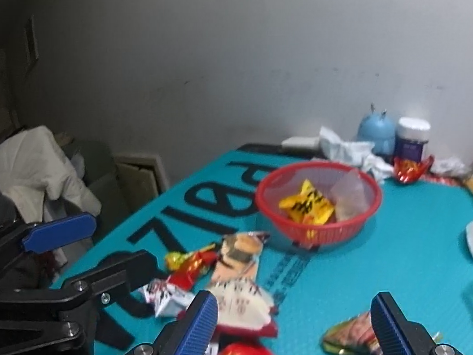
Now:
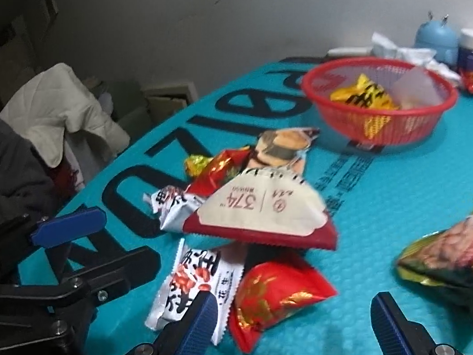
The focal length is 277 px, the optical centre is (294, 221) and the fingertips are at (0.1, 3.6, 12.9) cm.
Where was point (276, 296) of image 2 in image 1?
out of view
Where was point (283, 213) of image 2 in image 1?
[243, 315]
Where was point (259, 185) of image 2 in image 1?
[227, 295]
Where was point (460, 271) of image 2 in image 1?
[360, 346]
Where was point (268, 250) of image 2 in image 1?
[234, 337]
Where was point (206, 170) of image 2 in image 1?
[183, 267]
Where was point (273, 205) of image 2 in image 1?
[237, 309]
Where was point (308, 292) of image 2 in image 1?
out of view
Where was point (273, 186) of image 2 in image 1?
[236, 296]
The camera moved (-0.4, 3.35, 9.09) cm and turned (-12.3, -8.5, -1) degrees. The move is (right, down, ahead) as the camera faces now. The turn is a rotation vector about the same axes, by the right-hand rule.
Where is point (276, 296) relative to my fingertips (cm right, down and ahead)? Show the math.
Match in image 1: out of view, so can't triangulate
Depth by eye ≈ 14.6 cm
Right of the camera = (x − centre x) × depth / focal length = (276 − 294) × 14.6 / 277 = -0.9 cm
Down from the camera = (y − centre y) × depth / focal length = (296 − 221) × 14.6 / 277 = 4.0 cm
From the fingertips = (right, down, depth) − fingertips = (-0.9, 4.0, 14.6) − (0.1, 3.6, 12.9) = (-1.0, 0.4, 1.7) cm
Would the fingertips close on that exact spot? no
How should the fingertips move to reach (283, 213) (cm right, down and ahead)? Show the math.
Match in image 1: (243, 315)
Lens distortion: too large to triangulate
Depth by eye ≈ 14.8 cm
Right of the camera = (x − centre x) × depth / focal length = (283 − 294) × 14.8 / 277 = -0.6 cm
Down from the camera = (y − centre y) × depth / focal length = (213 − 221) × 14.8 / 277 = -0.4 cm
From the fingertips = (right, down, depth) − fingertips = (-0.6, -0.4, 14.8) − (0.1, 3.6, 12.9) = (-0.7, -4.0, 1.9) cm
Would the fingertips close on that exact spot? no
